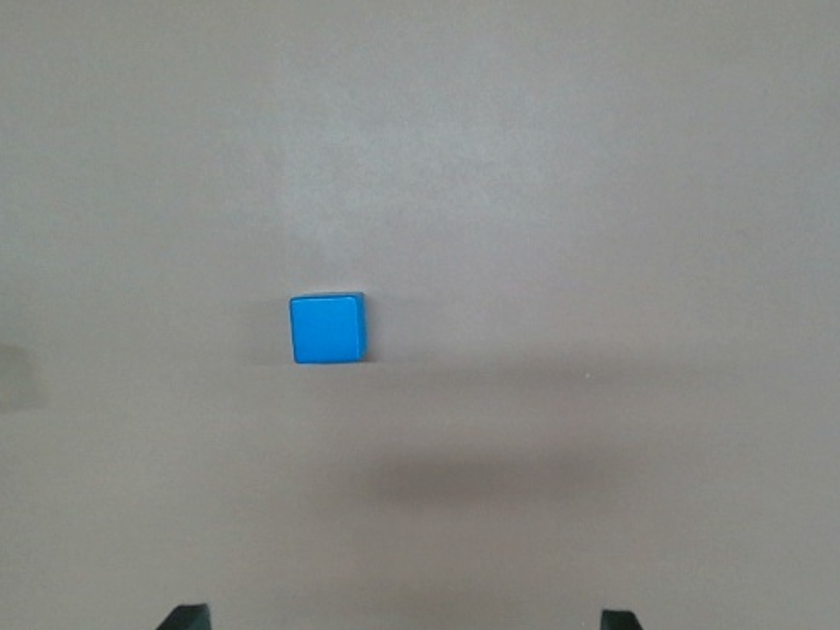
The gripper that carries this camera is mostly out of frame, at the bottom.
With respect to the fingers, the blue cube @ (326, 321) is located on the left.
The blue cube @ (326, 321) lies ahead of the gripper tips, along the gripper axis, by 33.7 cm.
